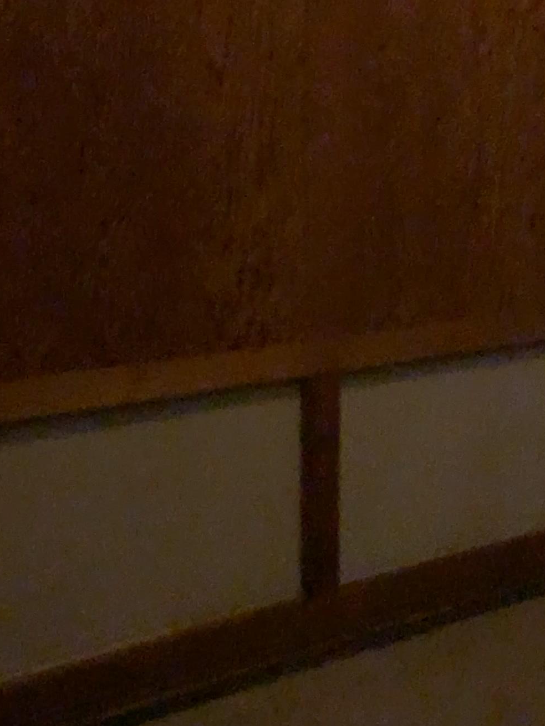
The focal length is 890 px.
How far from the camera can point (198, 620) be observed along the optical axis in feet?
8.01

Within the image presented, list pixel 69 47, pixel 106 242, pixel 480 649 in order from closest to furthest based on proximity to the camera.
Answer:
pixel 69 47 → pixel 106 242 → pixel 480 649

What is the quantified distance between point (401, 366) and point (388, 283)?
0.85 ft

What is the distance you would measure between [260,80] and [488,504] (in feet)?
5.09

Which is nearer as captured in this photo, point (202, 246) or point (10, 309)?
point (10, 309)

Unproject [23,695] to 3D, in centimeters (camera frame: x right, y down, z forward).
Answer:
(-63, 83, 222)

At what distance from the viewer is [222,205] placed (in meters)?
2.20

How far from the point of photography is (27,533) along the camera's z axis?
2.16m

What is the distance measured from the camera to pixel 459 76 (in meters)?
2.44

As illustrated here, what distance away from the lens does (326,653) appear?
262cm

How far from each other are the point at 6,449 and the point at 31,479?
0.10 metres

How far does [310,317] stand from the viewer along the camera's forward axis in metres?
2.39

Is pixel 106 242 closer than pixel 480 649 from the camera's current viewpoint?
Yes

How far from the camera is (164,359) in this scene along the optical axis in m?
2.21

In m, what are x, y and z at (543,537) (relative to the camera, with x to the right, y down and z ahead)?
(0.91, 0.59, 3.02)

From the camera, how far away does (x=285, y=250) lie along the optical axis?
7.57ft

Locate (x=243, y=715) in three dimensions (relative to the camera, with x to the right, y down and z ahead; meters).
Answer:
(-0.08, 0.93, 2.33)

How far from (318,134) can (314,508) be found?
3.40 ft

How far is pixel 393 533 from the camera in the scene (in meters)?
2.71

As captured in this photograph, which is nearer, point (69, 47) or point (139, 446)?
point (69, 47)

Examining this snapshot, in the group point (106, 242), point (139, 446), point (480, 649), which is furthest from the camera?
point (480, 649)

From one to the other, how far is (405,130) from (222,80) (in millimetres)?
556

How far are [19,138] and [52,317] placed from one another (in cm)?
41
